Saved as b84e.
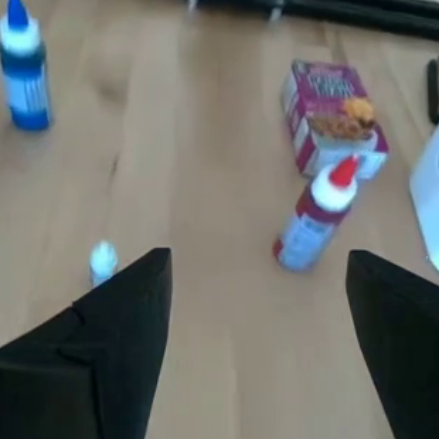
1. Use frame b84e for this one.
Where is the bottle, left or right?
Right
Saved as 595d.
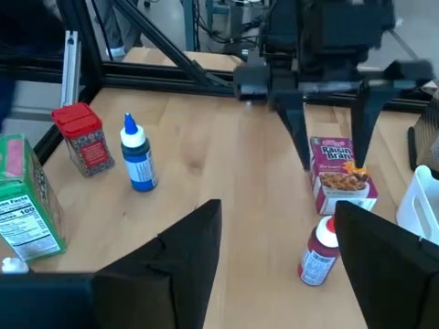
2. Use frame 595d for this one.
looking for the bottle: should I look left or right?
Left
